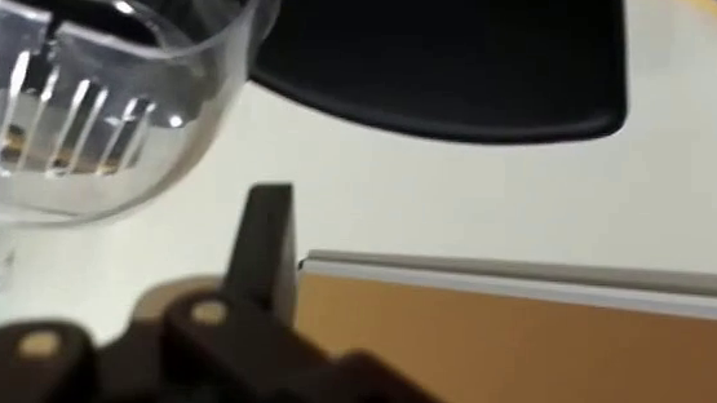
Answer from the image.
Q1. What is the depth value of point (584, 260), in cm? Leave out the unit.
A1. 106.3

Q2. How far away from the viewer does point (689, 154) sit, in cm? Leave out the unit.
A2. 97.1

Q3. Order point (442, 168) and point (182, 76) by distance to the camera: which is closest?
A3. point (182, 76)

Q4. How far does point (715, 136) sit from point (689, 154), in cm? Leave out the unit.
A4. 3.3

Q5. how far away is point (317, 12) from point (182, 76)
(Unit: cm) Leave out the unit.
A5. 64.7

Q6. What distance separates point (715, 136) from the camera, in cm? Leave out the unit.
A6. 95.2

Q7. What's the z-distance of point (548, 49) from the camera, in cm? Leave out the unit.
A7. 96.3

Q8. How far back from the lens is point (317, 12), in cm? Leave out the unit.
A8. 90.8

